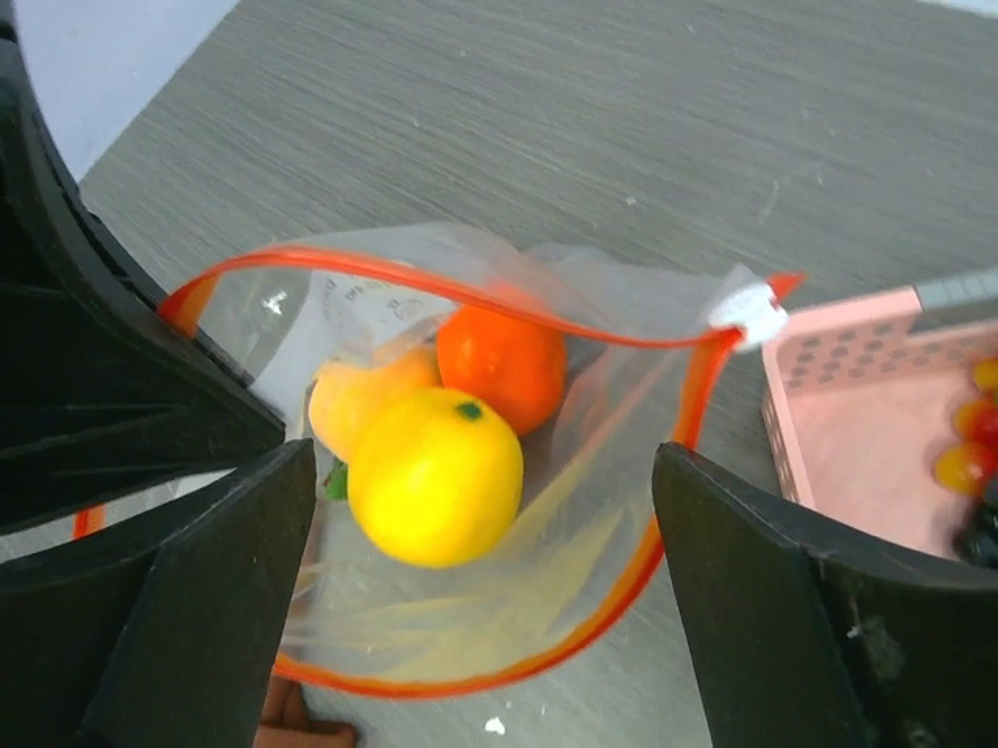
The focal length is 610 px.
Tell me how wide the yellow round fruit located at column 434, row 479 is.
Looks like 7.7 centimeters.

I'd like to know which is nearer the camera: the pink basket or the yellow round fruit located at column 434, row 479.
The yellow round fruit is in front.

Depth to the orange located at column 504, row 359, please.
It's 30.0 centimeters away.

